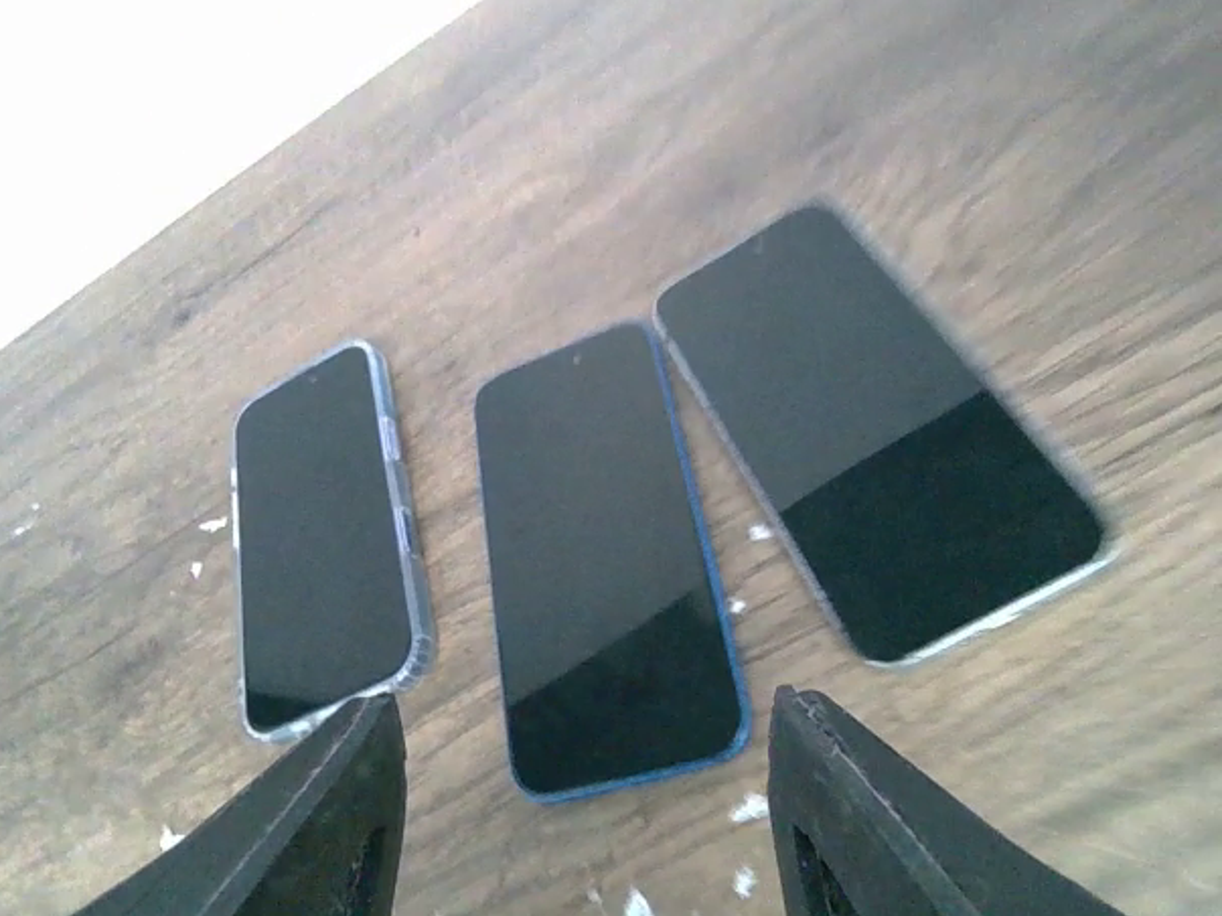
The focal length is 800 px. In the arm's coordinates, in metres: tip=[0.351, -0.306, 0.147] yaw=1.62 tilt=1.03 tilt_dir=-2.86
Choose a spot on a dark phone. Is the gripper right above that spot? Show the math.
Dark phone: pixel (621, 683)
Spot straight below the gripper: (771, 842)
Offset right in the picture ≈ -0.035 m
Offset up in the picture ≈ 0.042 m
Picture right, in the arm's axes = (cos(yaw), sin(yaw)) = (cos(1.62), sin(1.62)) = (-0.049, 0.999)
Picture up, in the arm's axes = (-sin(yaw), cos(yaw)) = (-0.999, -0.049)
Move = offset right × picture right + offset up × picture up = -0.035 × (-0.049, 0.999) + 0.042 × (-0.999, -0.049) = (-0.040, -0.037) m
Target = tip + move = (0.351, -0.306) + (-0.040, -0.037) = (0.311, -0.343) m
Length of the move = √((-0.040)² + (-0.037)²) = 0.054 m
Lined up (within 0.02 m)? 0.054 ≥ 0.02, so no
